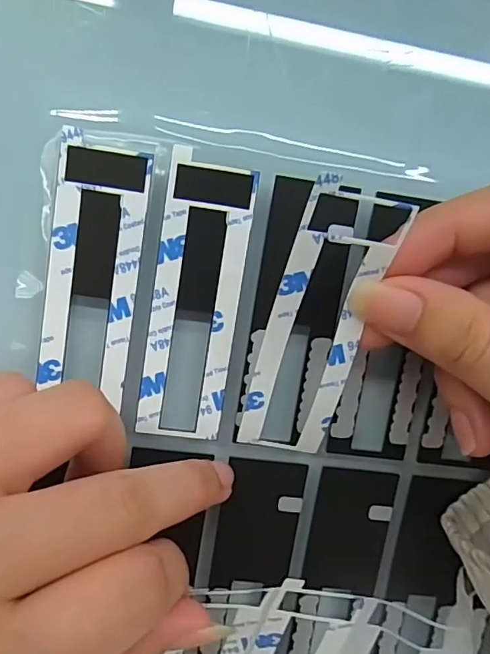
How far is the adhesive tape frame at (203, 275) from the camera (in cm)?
16.0
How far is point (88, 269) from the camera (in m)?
0.152
